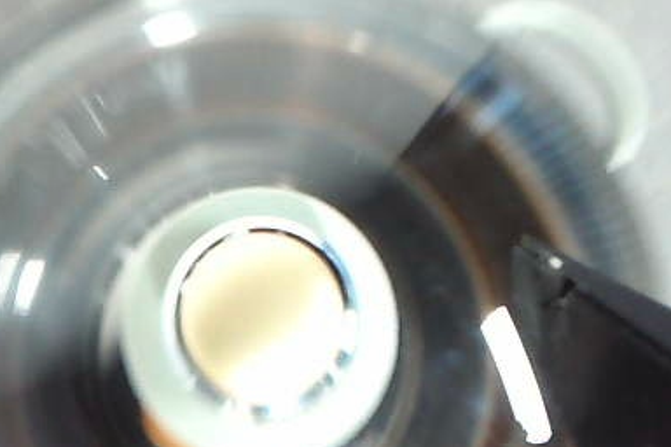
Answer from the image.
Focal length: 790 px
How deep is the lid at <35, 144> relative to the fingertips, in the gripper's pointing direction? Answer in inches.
around 5.1 in
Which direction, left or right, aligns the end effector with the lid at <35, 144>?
left
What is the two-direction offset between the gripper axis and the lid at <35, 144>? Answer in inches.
left 2.9 in and down 1.3 in
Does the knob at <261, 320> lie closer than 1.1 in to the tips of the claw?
no
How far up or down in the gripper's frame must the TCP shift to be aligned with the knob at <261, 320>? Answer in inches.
down 1.6 in
